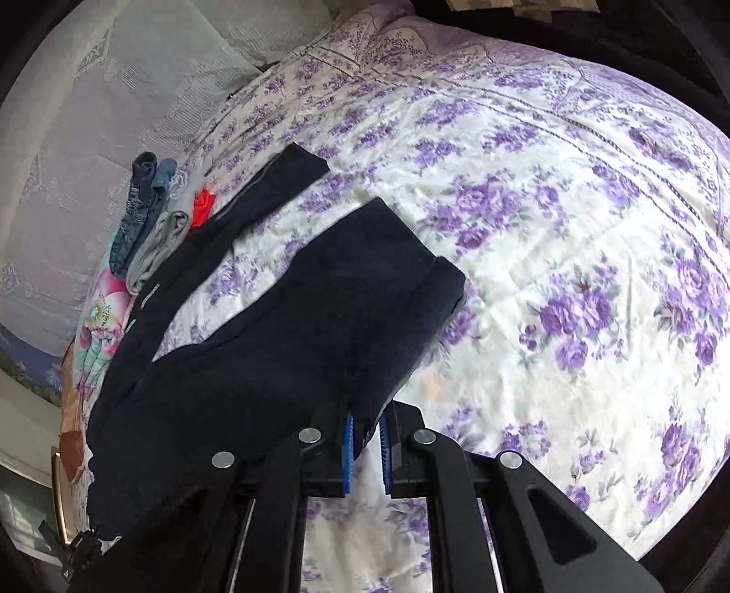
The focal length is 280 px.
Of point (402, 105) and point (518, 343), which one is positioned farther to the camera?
point (402, 105)

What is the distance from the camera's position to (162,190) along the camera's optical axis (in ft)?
1.197

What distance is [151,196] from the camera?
0.357 m

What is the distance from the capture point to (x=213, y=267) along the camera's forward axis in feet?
1.067

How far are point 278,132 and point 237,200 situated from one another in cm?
20.8

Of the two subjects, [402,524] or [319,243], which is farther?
[319,243]

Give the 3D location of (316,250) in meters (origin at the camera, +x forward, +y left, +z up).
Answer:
(0.219, 0.040, 0.049)

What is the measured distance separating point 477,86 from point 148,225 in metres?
0.573

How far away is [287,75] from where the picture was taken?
461 millimetres

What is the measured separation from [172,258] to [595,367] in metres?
0.488

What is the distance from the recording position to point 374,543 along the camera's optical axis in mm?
109

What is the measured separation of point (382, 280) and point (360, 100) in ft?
1.265

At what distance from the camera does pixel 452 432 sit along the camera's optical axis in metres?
0.121

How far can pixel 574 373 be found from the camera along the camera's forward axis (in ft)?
0.329

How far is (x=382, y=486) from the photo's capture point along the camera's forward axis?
124 mm

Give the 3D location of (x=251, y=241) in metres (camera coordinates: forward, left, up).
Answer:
(0.309, 0.138, 0.083)

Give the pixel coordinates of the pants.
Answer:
(329,319)

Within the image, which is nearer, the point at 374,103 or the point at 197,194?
the point at 374,103
